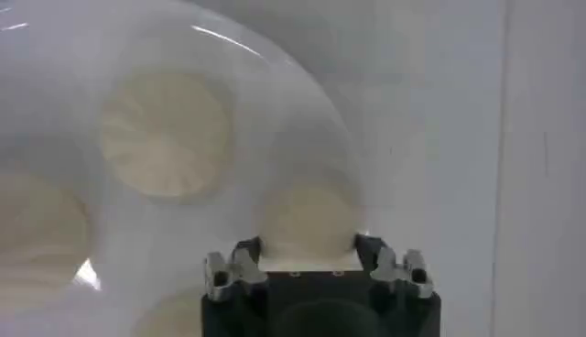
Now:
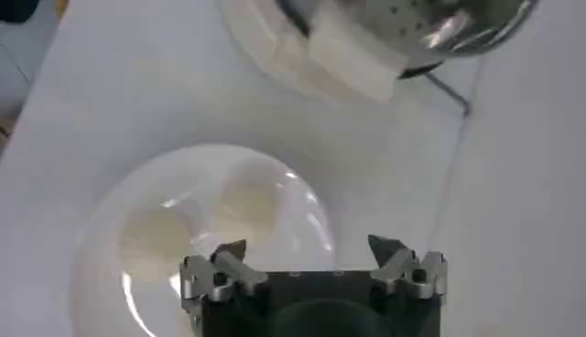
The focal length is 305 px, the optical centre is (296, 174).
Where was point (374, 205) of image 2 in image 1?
[405, 55]
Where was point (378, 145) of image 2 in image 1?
out of view
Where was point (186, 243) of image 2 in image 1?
[72, 206]
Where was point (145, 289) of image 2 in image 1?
[24, 312]
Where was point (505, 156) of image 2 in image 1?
out of view
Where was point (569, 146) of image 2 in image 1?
out of view
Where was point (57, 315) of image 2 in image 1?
out of view
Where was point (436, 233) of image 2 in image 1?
[517, 76]
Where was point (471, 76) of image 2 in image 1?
out of view
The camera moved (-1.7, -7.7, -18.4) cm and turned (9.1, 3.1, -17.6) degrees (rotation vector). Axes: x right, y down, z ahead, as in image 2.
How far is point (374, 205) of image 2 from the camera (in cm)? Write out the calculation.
Same point in image 1: (405, 55)
Lens distortion: small
Without the rotation = (405, 55) rotated by (-9.1, -3.1, 17.6) degrees = (405, 142)
Parallax in y = 142 − 205 = -63 px
Pixels from centre = 142 − 174 = -32 px
Depth = (focal length × move down − pixels from centre × move ahead) / parallax = (305 × (-7.7) − (-32) × (-18.4)) / (-63) = (-2348.5 − 588.8) / (-63) = -2937.3 / (-63) = 46.6 cm
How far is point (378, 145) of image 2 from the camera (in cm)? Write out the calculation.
Same point in image 1: out of view, so can't triangulate
Depth by eye ≈ 46.2 cm
